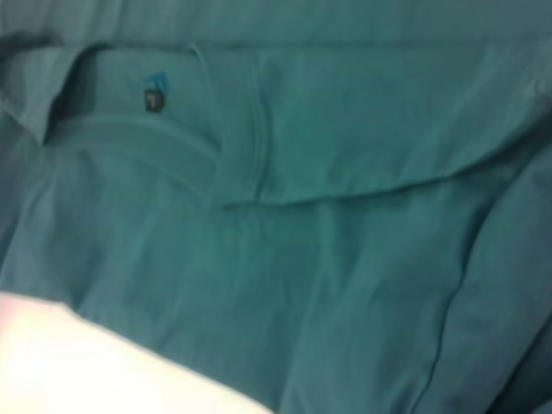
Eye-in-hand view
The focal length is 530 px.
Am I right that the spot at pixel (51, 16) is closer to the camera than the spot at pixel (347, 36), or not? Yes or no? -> No.
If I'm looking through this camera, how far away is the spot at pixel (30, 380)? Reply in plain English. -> About 38.0 centimetres.
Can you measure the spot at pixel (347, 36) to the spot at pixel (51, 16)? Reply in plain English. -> Around 28.3 centimetres, point to point.
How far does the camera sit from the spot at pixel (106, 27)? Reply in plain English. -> I'd say 39.6 centimetres.
